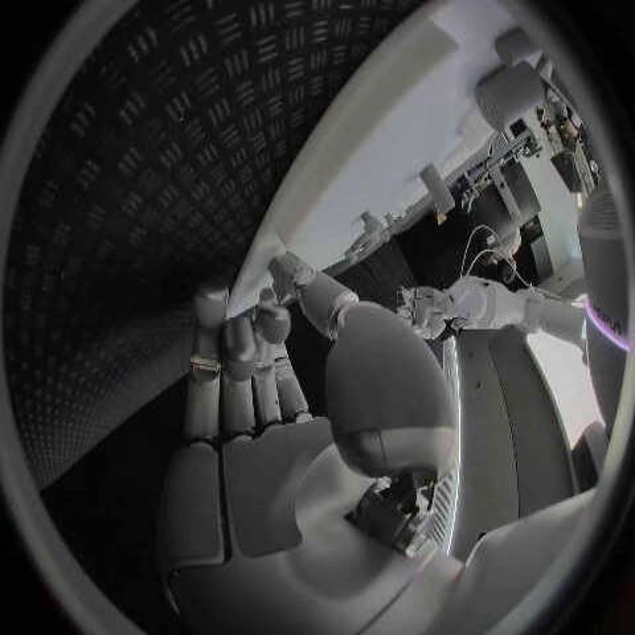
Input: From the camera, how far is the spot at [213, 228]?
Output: 69 millimetres.
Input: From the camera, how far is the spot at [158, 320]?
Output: 87 millimetres.
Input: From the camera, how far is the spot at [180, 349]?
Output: 150 millimetres.
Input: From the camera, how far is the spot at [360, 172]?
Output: 69 millimetres.
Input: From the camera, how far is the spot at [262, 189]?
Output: 72 millimetres.
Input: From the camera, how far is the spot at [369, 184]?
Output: 87 millimetres.
